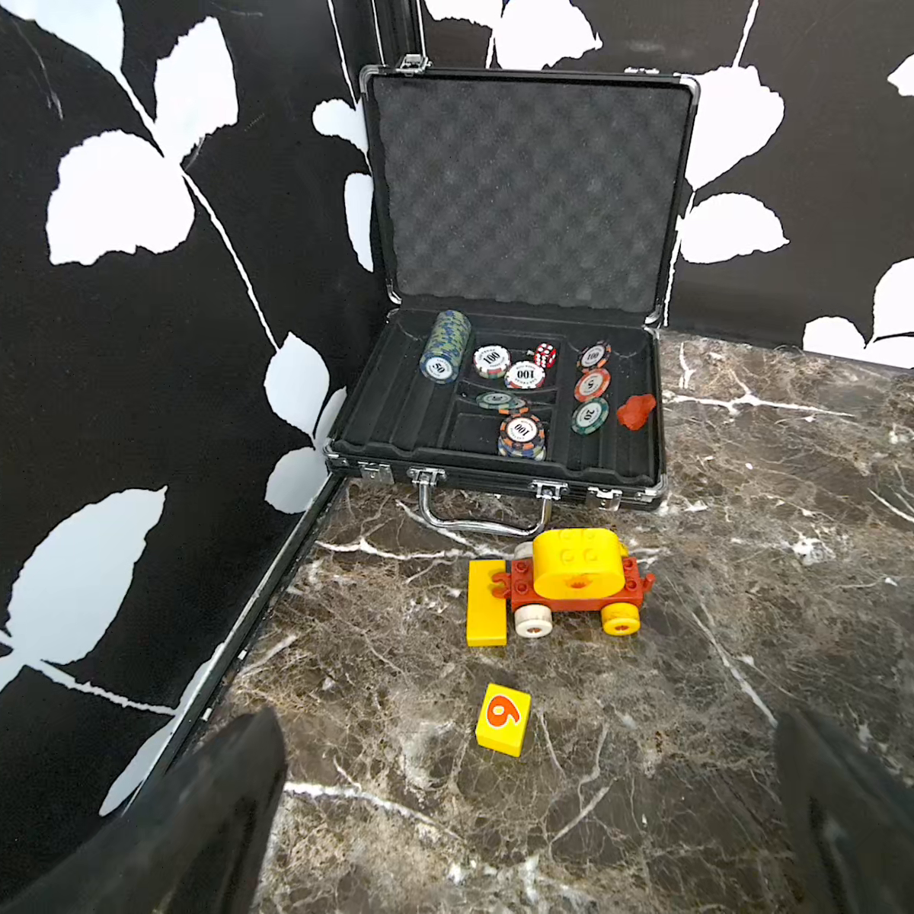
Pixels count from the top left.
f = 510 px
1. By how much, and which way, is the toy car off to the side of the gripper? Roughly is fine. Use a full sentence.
Compared with the fingertips, the toy car sits off to the side by 4 cm to the right.
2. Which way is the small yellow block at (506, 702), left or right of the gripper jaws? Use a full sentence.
Aligning the TCP with the small yellow block at (506, 702) requires a shift to the left.
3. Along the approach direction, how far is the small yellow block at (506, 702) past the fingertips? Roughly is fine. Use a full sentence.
In the gripper's forward direction, the gap from the tips to the small yellow block at (506, 702) measures 16 cm.
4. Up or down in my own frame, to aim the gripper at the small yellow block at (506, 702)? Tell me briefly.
Go down.
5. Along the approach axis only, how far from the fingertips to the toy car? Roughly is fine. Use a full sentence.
The forward distance from the fingertips along the gripper's pointing direction to the toy car is 20 cm.
